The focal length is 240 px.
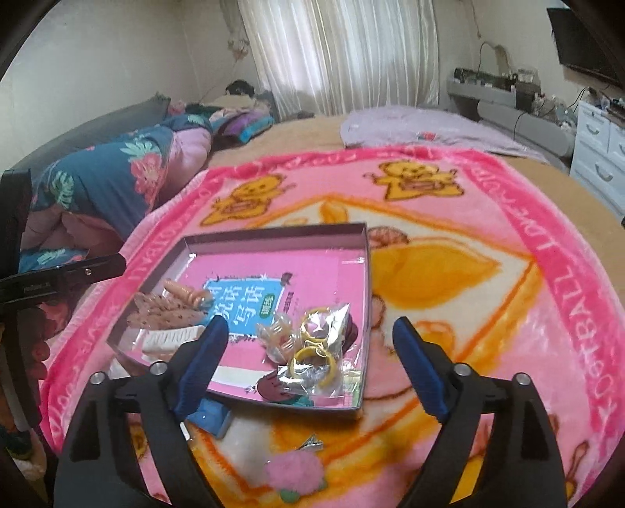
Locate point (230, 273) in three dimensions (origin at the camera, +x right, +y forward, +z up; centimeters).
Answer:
(-11.3, 32.7, -2.4)

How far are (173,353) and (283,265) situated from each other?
7.03 inches

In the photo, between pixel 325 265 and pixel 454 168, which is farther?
pixel 454 168

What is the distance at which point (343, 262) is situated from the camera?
30.2 cm

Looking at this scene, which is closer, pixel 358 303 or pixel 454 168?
pixel 358 303

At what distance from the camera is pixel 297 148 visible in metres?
0.832

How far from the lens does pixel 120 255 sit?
0.149 m

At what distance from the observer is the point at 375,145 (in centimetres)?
62.8

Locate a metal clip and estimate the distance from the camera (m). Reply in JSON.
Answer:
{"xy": [313, 441], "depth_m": 0.138}

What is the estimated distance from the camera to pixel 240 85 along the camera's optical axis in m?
2.088

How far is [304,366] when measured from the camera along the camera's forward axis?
7.05 inches

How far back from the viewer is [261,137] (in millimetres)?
1198

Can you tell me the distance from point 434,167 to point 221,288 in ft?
1.708

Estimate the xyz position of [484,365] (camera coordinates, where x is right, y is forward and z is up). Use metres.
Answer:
(0.158, 0.157, -0.098)

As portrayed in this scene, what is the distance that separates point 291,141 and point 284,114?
1.786 m

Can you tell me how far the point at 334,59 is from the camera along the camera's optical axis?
6.149ft

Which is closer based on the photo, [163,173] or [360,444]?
[360,444]

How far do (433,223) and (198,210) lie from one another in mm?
515
